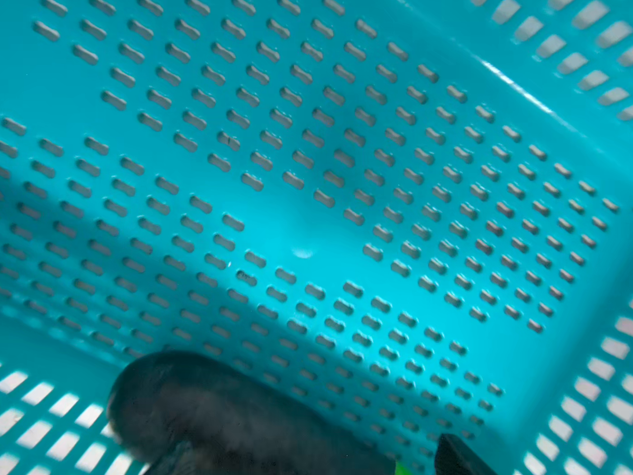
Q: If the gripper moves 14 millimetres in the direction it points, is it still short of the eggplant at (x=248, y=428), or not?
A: Yes
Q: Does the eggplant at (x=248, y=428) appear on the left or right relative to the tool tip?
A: Left
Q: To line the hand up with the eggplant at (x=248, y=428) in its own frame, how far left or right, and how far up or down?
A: Left by 27 millimetres, down by 25 millimetres
